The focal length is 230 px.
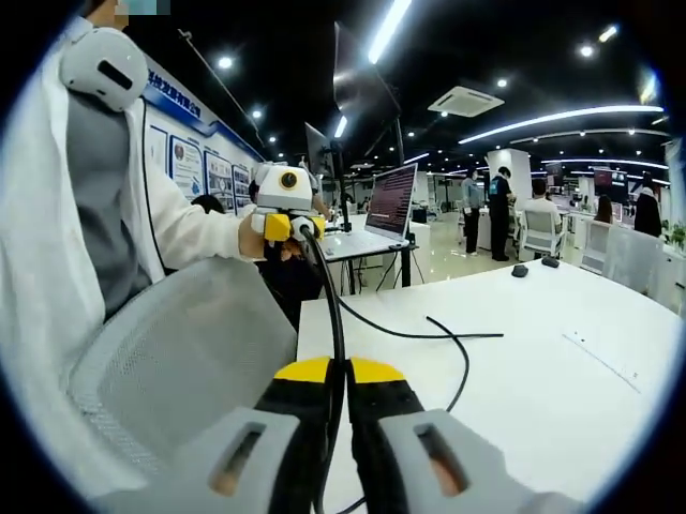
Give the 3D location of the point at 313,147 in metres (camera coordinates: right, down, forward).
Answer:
(-0.199, -0.745, 1.377)

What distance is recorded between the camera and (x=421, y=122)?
3.625 metres

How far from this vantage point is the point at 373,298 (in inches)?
25.70

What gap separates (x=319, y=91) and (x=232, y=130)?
1.412m

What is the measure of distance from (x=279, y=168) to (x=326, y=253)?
0.373m

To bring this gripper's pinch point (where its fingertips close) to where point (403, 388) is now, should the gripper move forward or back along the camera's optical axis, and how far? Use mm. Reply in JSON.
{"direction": "back", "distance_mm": 48}

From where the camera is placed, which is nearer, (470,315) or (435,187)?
(470,315)

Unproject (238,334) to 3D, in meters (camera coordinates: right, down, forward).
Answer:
(-0.167, 0.122, 0.318)

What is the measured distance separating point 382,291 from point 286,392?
0.636m

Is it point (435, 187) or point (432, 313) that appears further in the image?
point (435, 187)

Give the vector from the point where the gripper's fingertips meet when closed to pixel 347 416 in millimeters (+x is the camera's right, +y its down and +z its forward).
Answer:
(2, 164, 141)

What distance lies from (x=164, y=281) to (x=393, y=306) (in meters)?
0.526

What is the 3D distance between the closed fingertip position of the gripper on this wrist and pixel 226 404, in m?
0.215

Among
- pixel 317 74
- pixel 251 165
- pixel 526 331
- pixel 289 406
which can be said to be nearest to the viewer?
pixel 289 406

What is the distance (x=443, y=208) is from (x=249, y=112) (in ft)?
16.061

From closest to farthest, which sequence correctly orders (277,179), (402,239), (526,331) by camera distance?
(277,179)
(526,331)
(402,239)

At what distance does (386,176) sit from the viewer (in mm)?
805

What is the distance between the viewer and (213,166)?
2330 mm

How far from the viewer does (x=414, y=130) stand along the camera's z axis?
3972mm

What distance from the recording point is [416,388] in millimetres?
303

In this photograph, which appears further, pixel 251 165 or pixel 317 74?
pixel 251 165

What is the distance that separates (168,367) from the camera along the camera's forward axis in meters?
0.170

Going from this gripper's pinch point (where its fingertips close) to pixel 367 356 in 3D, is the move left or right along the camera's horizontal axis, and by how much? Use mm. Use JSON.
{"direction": "right", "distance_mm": 41}

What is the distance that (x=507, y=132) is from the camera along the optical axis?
3405 mm

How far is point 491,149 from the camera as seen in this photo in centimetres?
460.2

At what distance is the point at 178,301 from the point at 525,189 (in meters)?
6.677

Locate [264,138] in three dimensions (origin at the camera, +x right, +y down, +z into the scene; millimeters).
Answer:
(-1551, -2350, 3798)
